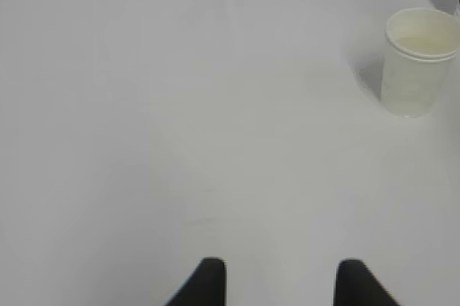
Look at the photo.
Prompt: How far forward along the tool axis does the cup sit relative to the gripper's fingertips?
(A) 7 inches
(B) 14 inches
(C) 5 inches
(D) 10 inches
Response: B

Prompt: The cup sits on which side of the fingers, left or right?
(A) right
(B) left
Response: A

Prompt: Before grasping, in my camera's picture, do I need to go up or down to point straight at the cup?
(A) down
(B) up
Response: B

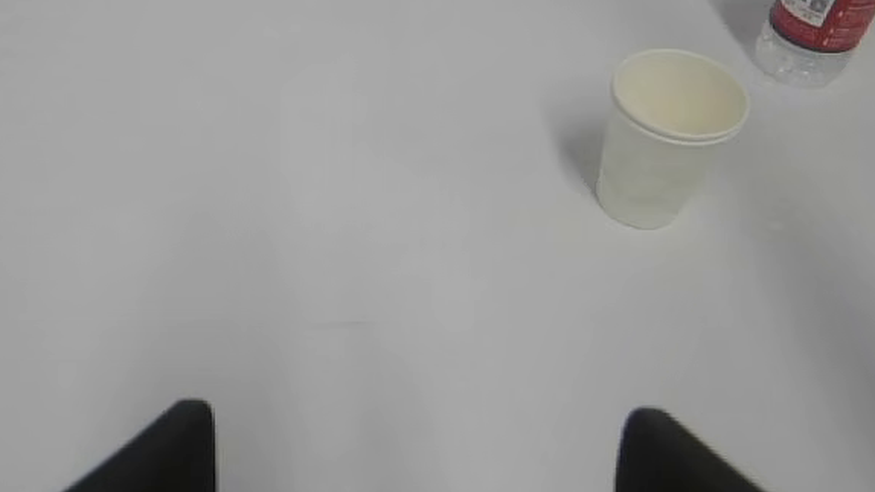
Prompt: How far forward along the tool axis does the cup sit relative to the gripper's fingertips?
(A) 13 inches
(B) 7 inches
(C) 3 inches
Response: A

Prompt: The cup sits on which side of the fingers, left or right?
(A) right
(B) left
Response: A

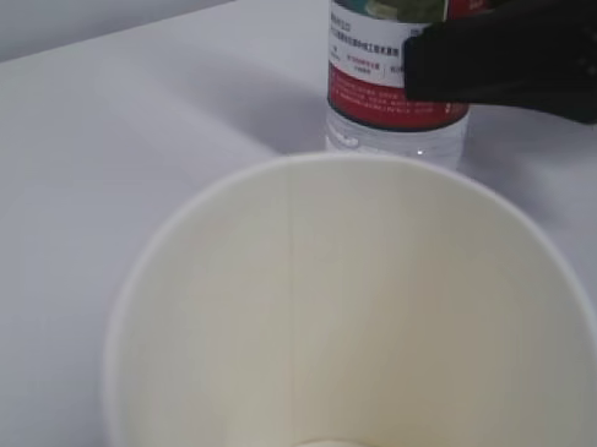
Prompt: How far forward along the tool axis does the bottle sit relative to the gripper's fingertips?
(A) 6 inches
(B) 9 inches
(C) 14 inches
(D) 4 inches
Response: A

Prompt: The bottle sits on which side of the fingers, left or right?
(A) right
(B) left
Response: A

